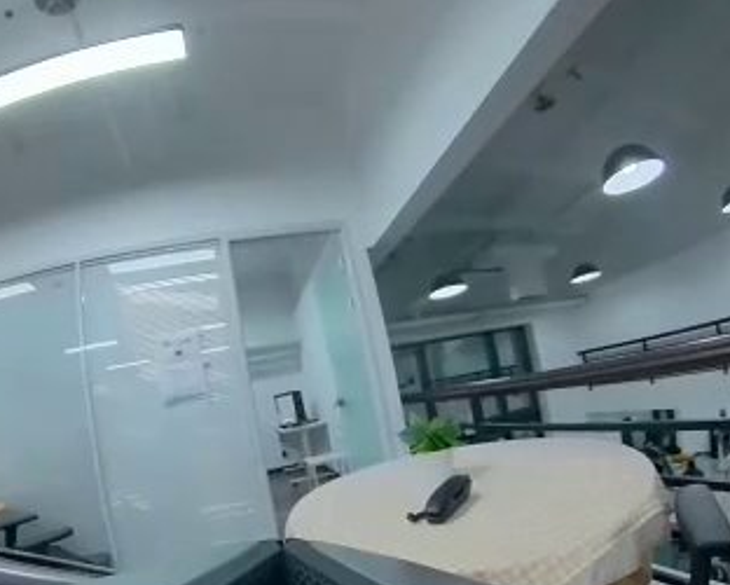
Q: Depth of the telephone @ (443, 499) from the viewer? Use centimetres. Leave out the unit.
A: 69
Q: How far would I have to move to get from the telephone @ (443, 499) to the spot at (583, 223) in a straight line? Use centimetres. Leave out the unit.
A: 654
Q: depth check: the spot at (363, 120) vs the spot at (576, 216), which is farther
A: spot at (576, 216)
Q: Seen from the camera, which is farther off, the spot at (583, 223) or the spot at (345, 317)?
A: spot at (583, 223)
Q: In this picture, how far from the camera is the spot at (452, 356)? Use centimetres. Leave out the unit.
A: 646
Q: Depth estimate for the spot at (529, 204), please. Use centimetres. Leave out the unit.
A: 527
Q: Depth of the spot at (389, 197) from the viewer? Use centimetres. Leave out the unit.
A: 247
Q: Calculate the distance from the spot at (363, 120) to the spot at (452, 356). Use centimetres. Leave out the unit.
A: 479
